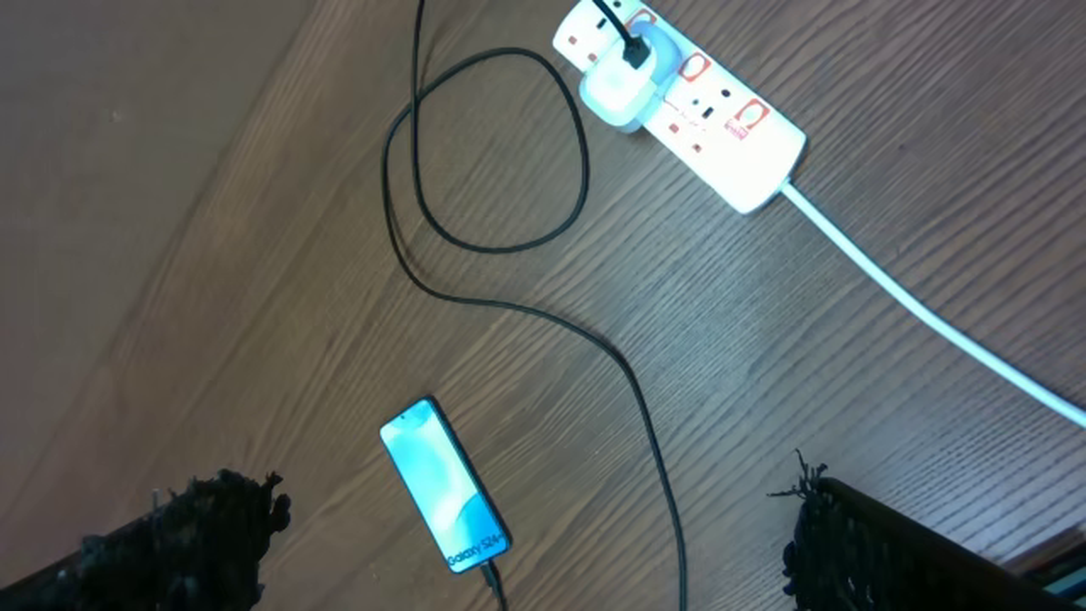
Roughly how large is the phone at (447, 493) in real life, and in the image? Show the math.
True size ≈ 15.9 cm
Opposite edges: (403, 410), (484, 562)
Size in the image = √((484 - 403)² + (562 - 410)²) = 172 px
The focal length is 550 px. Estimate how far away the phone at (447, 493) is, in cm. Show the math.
Distance = focal length × true size / size in the image = 550 × 15.9 / 172 = 50.8 cm
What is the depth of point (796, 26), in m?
0.381
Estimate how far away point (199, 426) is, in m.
0.675
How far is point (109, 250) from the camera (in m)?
0.631
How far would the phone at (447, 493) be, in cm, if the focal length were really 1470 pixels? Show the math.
Distance = focal length × true size / size in the image = 1470 × 15.9 / 172 = 135.9 cm
